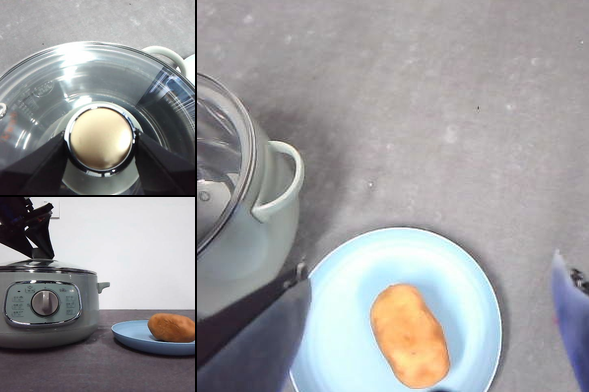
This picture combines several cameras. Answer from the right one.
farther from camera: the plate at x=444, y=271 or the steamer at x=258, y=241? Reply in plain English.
Ranking the plate at x=444, y=271 and the steamer at x=258, y=241 by depth, the farther comes out as the plate.
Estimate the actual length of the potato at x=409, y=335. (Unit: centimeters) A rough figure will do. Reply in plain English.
Based on the photo, the length of the potato at x=409, y=335 is estimated at 9cm.
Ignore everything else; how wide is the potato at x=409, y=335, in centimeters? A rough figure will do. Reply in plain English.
To grasp the potato at x=409, y=335, the gripper must open about 5cm.
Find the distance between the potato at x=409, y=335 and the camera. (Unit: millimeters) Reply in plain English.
The potato at x=409, y=335 is at a depth of 380mm.
